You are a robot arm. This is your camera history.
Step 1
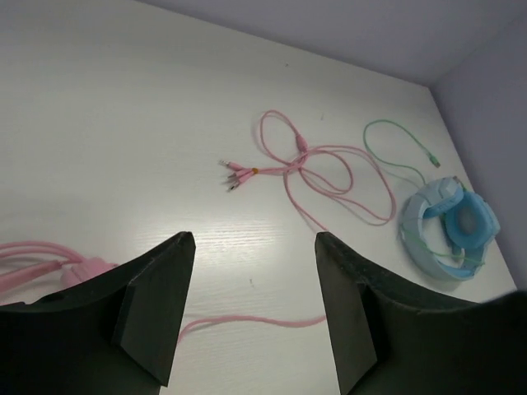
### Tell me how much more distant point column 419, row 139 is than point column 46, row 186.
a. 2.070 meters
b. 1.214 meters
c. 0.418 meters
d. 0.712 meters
c.

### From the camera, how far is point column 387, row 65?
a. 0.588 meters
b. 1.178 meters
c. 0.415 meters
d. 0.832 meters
d.

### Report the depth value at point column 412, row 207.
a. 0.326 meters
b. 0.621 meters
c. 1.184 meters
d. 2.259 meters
b.

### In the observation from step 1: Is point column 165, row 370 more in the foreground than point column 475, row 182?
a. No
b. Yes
b.

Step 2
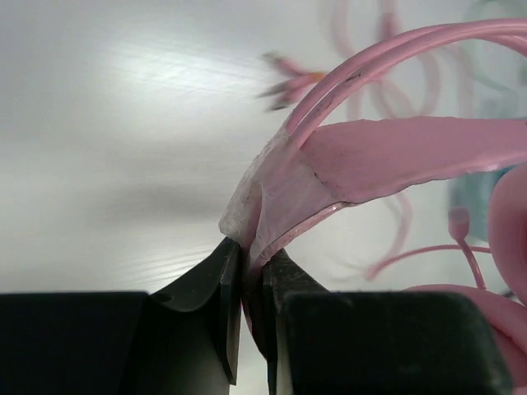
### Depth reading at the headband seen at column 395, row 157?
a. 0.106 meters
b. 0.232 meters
a.

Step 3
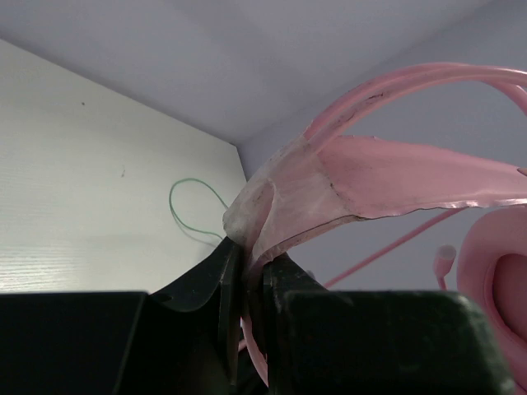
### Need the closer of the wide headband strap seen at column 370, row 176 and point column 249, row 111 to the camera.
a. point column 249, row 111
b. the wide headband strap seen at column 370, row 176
b.

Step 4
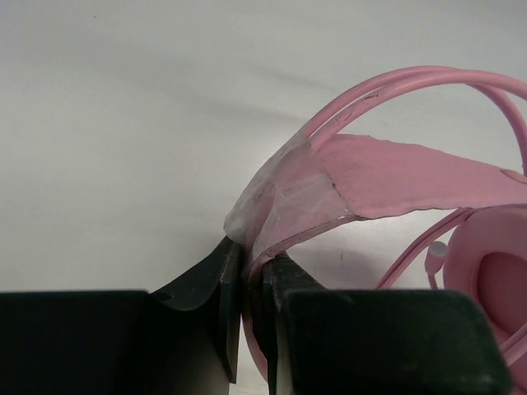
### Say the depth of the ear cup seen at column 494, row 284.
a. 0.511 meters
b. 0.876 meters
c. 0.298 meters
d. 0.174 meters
d.

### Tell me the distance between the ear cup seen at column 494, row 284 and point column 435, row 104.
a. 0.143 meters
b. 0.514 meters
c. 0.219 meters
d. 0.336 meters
c.

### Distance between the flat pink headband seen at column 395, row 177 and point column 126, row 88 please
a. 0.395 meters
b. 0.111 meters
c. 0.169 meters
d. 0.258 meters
d.

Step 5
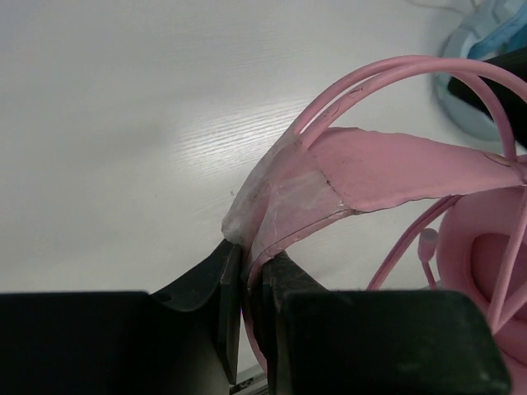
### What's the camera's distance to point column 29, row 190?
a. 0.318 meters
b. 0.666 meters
a.

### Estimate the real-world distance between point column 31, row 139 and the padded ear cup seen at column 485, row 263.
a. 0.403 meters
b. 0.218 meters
a.

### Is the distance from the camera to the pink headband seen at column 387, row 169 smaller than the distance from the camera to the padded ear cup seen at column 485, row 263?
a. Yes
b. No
a.

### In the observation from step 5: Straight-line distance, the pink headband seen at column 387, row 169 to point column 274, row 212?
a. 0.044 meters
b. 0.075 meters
a.

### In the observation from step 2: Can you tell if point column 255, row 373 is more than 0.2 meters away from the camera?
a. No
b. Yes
b.

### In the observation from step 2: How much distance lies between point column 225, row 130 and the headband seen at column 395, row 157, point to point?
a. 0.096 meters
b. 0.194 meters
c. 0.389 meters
b.

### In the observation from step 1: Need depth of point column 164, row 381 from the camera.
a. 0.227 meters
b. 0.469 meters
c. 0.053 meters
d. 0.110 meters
d.

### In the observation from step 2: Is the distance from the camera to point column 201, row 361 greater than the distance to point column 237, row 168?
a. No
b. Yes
a.

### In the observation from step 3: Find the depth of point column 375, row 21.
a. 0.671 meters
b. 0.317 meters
a.

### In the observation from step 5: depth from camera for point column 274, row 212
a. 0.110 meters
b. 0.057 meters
a.

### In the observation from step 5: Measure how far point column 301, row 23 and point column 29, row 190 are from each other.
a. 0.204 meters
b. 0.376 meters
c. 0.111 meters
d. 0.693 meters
b.

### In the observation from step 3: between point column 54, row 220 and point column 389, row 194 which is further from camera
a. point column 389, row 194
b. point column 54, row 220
b.

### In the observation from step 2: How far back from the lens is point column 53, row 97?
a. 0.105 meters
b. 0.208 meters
b.

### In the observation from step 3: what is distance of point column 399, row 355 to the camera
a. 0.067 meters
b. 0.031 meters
b.

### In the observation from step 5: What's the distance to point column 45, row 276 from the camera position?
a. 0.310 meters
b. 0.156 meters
a.

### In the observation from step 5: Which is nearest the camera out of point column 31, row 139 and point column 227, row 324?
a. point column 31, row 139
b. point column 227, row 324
b.

